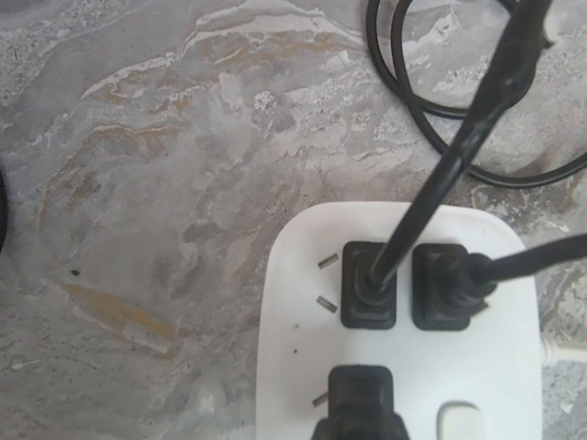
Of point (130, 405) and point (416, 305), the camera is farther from point (130, 405).
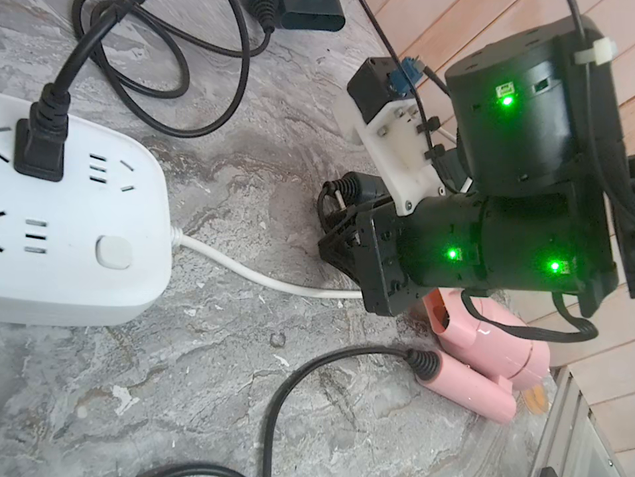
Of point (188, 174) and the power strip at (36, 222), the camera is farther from point (188, 174).
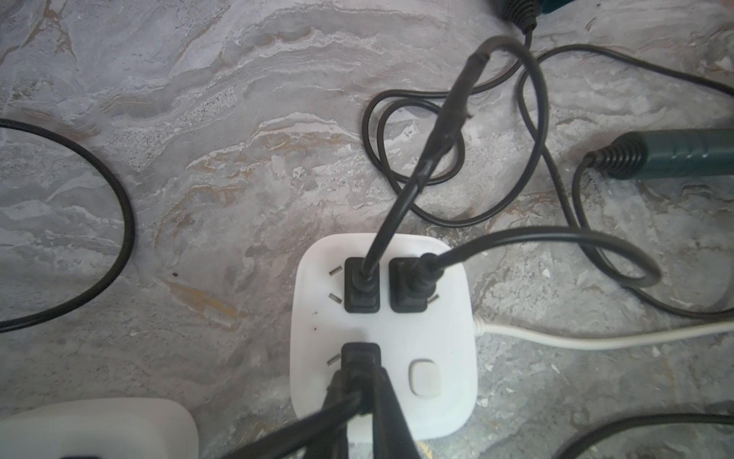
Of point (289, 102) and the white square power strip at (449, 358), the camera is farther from point (289, 102).
